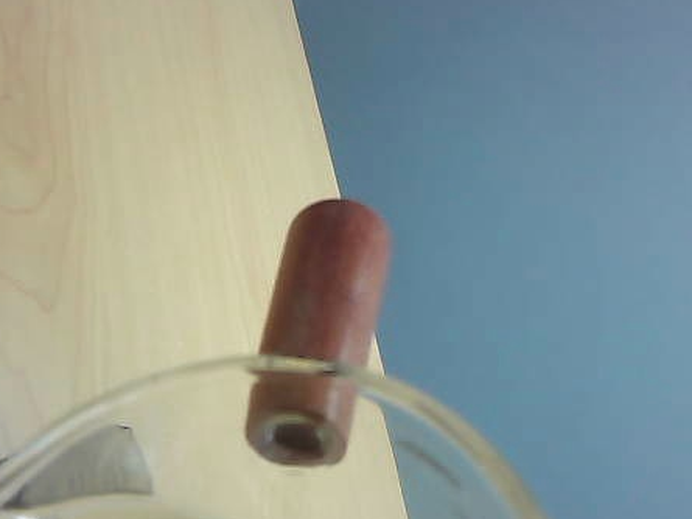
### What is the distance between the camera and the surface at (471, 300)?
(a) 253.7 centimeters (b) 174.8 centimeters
(b)

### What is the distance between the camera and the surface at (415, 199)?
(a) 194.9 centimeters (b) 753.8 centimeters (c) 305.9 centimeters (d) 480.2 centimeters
(a)

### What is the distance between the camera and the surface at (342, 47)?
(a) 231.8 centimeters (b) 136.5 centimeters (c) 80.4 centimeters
(a)

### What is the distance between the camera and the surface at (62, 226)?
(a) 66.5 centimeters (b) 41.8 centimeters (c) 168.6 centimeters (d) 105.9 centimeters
(b)

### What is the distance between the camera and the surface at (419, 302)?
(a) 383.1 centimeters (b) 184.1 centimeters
(b)

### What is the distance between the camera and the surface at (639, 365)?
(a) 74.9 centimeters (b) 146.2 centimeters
(b)

